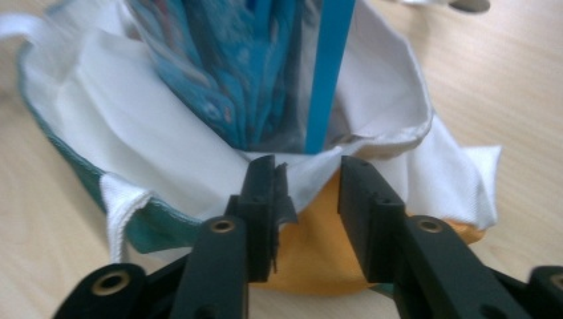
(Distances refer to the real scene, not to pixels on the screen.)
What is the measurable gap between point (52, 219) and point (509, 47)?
424 millimetres

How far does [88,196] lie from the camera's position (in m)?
0.204

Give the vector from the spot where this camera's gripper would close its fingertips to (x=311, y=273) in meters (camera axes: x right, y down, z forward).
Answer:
(0.009, 0.061, 0.058)

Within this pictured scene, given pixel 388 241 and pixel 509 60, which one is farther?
pixel 509 60

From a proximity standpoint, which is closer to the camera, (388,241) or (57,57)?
(388,241)

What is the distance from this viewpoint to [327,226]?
0.599 ft

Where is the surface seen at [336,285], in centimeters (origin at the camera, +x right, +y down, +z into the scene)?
(3.2, 7.3, 16.7)

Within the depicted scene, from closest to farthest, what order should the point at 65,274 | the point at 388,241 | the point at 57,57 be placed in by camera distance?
the point at 388,241 < the point at 65,274 < the point at 57,57

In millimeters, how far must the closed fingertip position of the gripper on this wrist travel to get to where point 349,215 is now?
29

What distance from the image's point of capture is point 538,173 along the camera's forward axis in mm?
213

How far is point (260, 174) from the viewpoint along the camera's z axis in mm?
90

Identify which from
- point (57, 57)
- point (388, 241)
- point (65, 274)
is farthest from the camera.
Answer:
point (57, 57)

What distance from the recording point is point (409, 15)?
0.318 metres

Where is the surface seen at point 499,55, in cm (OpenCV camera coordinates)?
(21.5, -10.2, 28.1)

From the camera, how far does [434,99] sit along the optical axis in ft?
0.828

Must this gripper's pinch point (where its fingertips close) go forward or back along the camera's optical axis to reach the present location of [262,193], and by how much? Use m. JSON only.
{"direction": "back", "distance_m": 0.034}

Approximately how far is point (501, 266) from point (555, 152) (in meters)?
0.114

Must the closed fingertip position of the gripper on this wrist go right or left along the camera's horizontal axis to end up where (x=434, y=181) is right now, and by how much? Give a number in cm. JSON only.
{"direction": "right", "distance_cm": 9.4}

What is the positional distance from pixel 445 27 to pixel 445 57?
5.0 centimetres

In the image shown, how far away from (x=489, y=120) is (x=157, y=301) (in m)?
0.276

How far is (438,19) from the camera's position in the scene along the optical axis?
313 millimetres

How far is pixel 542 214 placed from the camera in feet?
0.644

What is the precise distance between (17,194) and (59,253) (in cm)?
6.1

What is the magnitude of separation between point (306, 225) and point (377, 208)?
0.384 ft

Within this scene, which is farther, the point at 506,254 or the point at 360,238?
the point at 506,254

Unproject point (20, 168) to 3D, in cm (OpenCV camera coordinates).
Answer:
(-19.7, 0.7, 21.7)

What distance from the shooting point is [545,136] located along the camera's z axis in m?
0.230
